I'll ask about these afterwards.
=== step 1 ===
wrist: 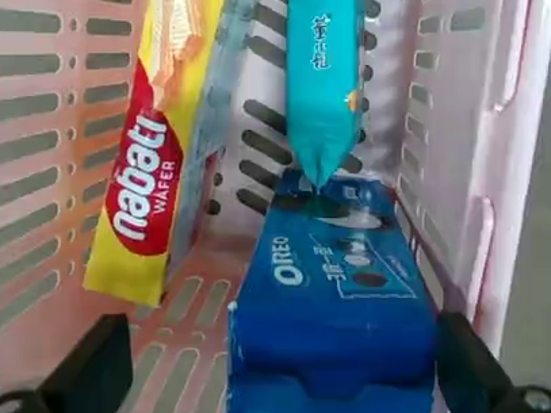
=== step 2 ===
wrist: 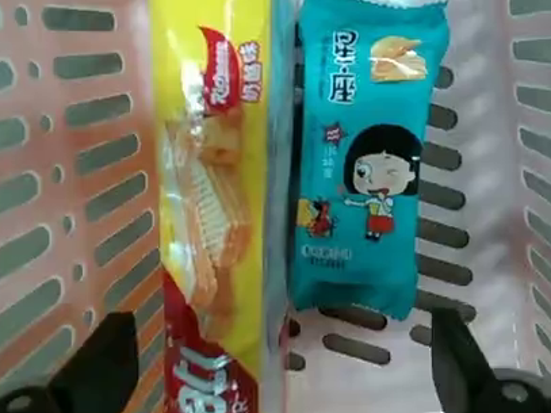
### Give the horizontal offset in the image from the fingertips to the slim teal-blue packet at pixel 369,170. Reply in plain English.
Approximately 2.8 centimetres right.

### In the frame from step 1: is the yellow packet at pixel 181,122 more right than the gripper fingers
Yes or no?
No.

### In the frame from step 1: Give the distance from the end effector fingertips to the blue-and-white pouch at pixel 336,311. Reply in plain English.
Close to 1.8 centimetres.

